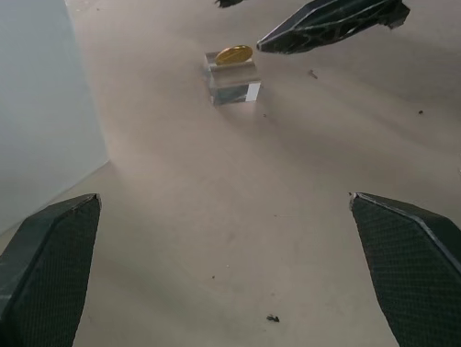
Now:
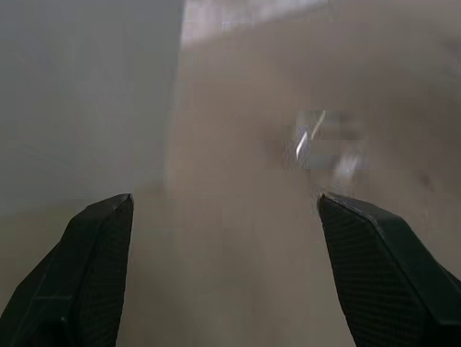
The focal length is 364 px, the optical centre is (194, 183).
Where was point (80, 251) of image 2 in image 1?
on the gripper
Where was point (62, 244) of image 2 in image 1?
on the gripper
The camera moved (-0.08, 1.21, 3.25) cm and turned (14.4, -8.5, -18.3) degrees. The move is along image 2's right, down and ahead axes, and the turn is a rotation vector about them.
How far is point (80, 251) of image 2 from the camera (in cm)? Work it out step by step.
Same point in image 1: it moves with the camera, so can't triangulate
Depth ≈ 6.8 cm
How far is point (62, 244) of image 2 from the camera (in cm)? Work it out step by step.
Same point in image 1: it moves with the camera, so can't triangulate
Depth ≈ 6.9 cm
